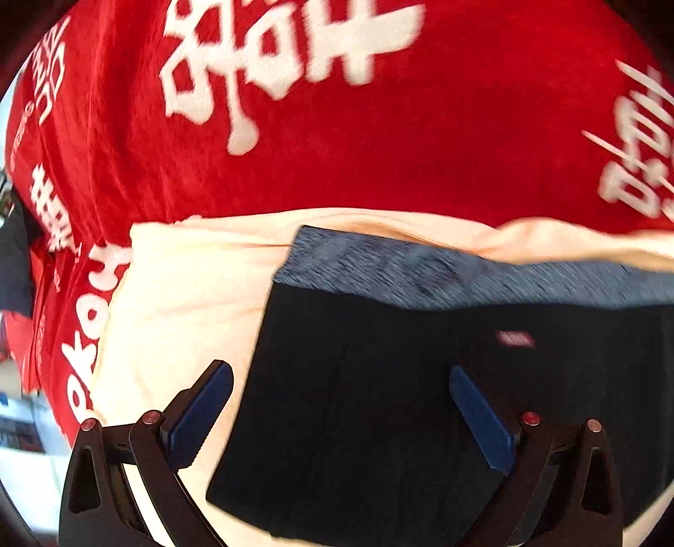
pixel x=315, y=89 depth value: 5.8 inches
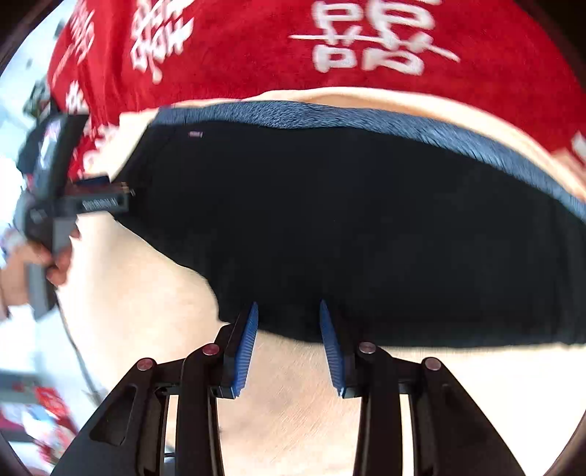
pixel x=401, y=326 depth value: 4.5 inches
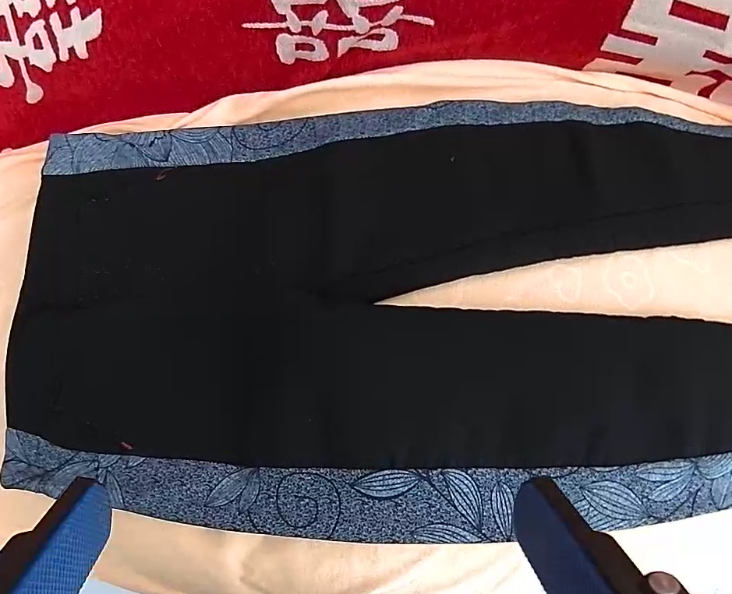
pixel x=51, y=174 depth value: 16.8 inches
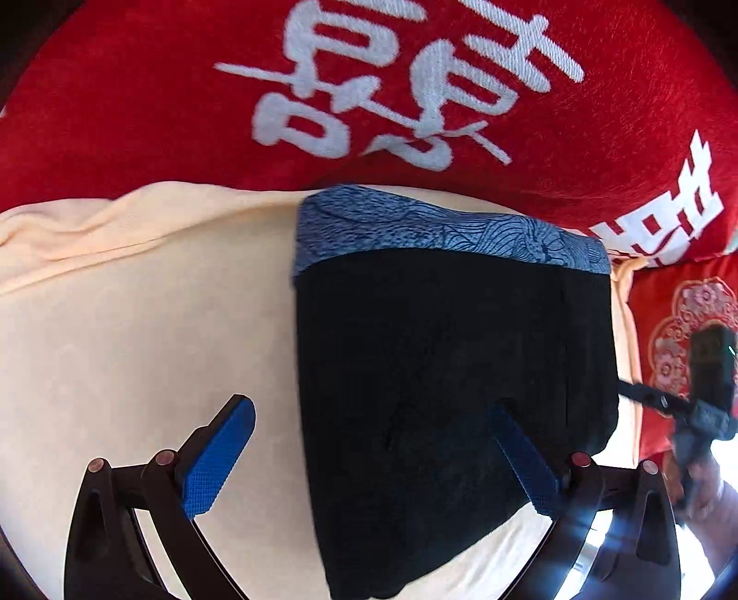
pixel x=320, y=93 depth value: 4.6 inches
